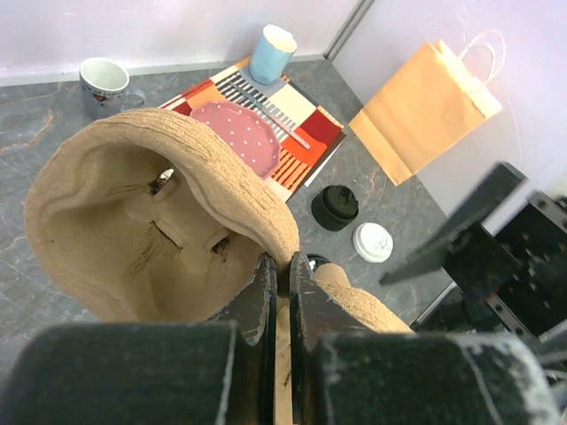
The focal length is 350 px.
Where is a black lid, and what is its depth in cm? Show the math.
Pixel: (335, 204)
Opposite edges: (319, 223), (351, 191)
Size in the image = √((351 − 319)² + (223 − 191)²) = 45 px
Actual size ≈ 9.3 cm
Distance = focal length × actual size / size in the image = 350 × 9.3 / 45 = 72.3 cm
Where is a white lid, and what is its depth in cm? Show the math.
Pixel: (373, 241)
Opposite edges: (357, 227), (387, 257)
Size in the image = √((387 − 357)² + (257 − 227)²) = 42 px
Actual size ≈ 8.9 cm
Distance = focal length × actual size / size in the image = 350 × 8.9 / 42 = 74.2 cm
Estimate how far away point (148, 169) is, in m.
0.16
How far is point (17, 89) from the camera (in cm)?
55.4
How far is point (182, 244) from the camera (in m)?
0.18
